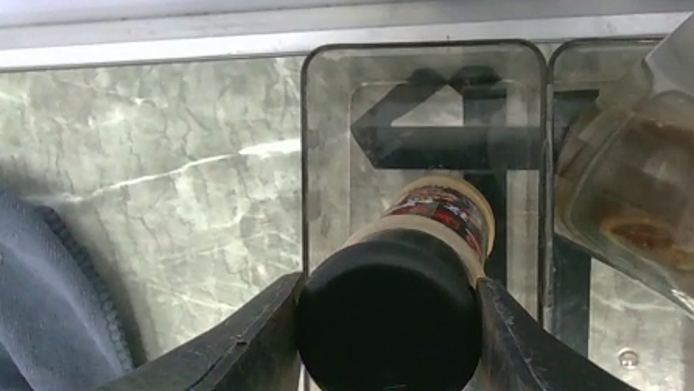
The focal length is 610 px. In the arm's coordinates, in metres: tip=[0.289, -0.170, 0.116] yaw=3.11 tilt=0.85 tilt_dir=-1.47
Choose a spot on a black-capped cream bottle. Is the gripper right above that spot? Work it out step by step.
Black-capped cream bottle: pixel (396, 317)
Spot straight below the gripper: (388, 294)
Offset right in the picture ≈ 0.006 m
Offset up in the picture ≈ -0.001 m
Picture right, in the arm's axes = (cos(yaw), sin(yaw)) = (cos(3.11), sin(3.11)) = (-1.000, 0.032)
Picture up, in the arm's axes = (-sin(yaw), cos(yaw)) = (-0.032, -1.000)
Move = offset right · picture right + offset up · picture up = 0.006 · (-1.000, 0.032) + (-0.001) · (-0.032, -1.000) = (-0.006, 0.001) m
New position = tip + move = (0.289, -0.170) + (-0.006, 0.001) = (0.283, -0.169) m
Length of the move = √((-0.006)² + 0.001²) = 0.006 m
Lined up (within 0.02 m)? 0.006 < 0.02, so yes
